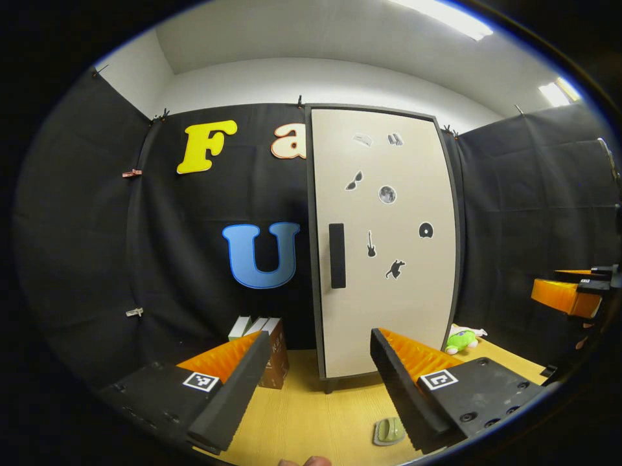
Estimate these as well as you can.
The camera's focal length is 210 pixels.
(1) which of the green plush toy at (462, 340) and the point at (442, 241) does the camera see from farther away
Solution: the green plush toy at (462, 340)
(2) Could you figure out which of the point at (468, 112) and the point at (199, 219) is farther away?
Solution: the point at (468, 112)
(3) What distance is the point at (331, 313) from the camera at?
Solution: 0.438 meters
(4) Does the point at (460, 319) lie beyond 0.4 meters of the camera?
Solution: yes
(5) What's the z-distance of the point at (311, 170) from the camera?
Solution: 0.444 meters
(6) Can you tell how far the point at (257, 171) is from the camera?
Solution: 0.873 meters
